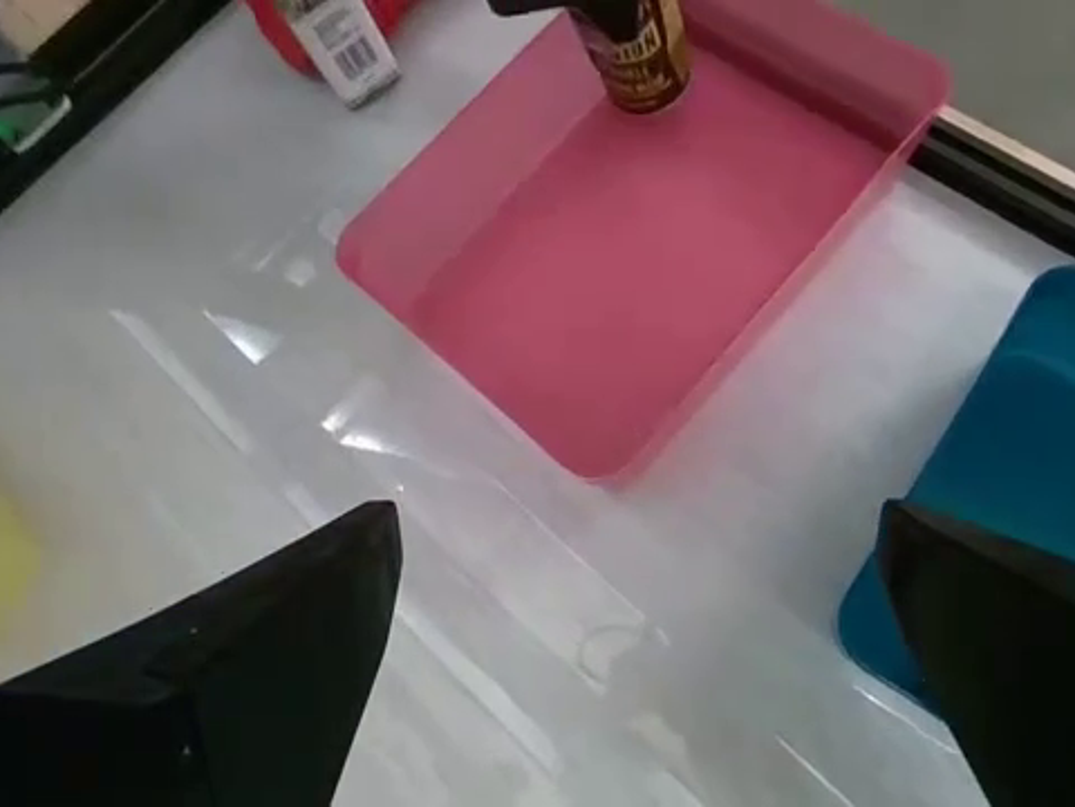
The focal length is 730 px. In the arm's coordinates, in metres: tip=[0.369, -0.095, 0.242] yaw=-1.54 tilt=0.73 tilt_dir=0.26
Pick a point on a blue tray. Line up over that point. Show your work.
Blue tray: at (1071, 451)
Going straight down, the gripper lands at: (705, 625)
Gap right in the image ≈ 0.166 m
Gap up in the image ≈ 0.072 m
Image right, in the arm's axes = (cos(yaw), sin(yaw)) = (cos(-1.54), sin(-1.54)) = (0.031, -1.000)
Image up, in the arm's axes = (-sin(yaw), cos(yaw)) = (1.000, 0.031)
Move = gap right · image right + gap up · image up = 0.166 · (0.031, -1.000) + 0.072 · (1.000, 0.031) = (0.077, -0.164) m
Goal = tip + move = (0.369, -0.095) + (0.077, -0.164) = (0.446, -0.259) m
Distance to move = √(0.077² + (-0.164)²) = 0.181 m
Lined up already (within 0.02 m)? 0.181 ≥ 0.02, so no
